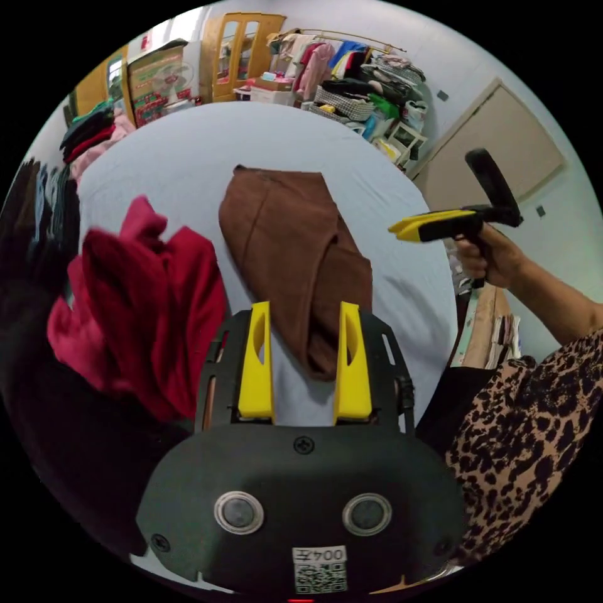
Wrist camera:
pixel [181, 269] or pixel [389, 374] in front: pixel [389, 374]
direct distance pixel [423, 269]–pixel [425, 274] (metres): 0.015
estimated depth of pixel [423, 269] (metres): 0.370
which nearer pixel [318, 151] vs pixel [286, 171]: pixel [286, 171]
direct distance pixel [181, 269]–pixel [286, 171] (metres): 0.295
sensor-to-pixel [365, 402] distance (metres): 0.064
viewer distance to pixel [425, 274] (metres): 0.367
